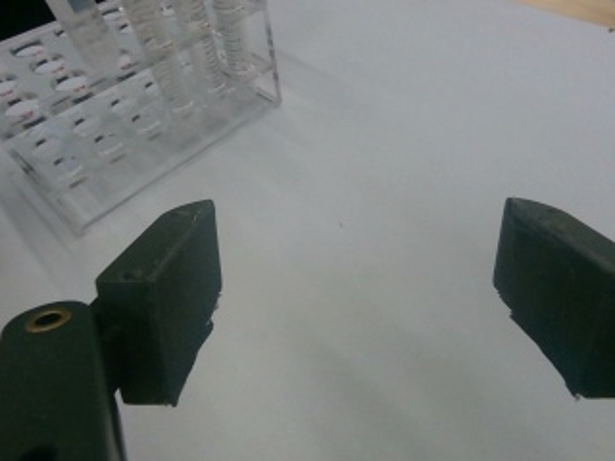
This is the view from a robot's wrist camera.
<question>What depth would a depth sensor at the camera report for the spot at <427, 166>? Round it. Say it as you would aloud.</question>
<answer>Twenty-four centimetres</answer>
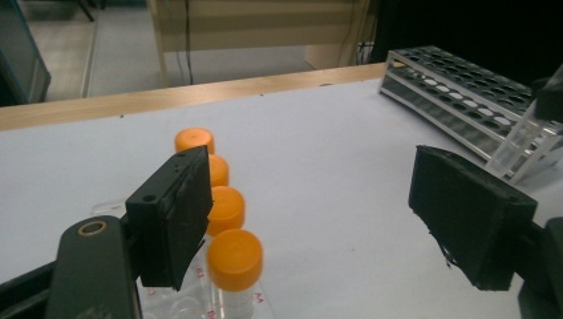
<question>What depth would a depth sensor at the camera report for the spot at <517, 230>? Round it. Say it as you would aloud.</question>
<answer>Seven centimetres</answer>
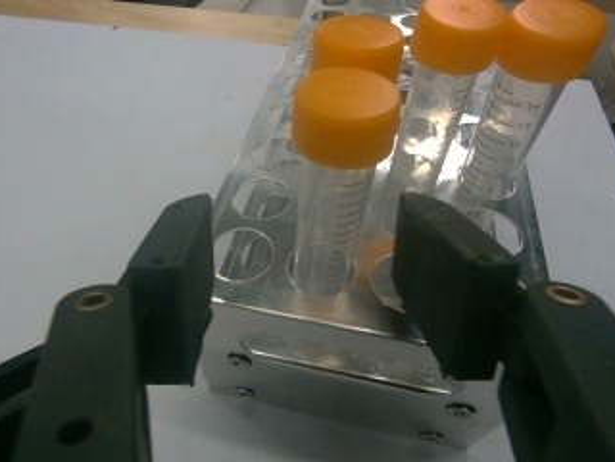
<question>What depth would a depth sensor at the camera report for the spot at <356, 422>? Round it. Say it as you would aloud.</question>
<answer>Sixteen centimetres</answer>
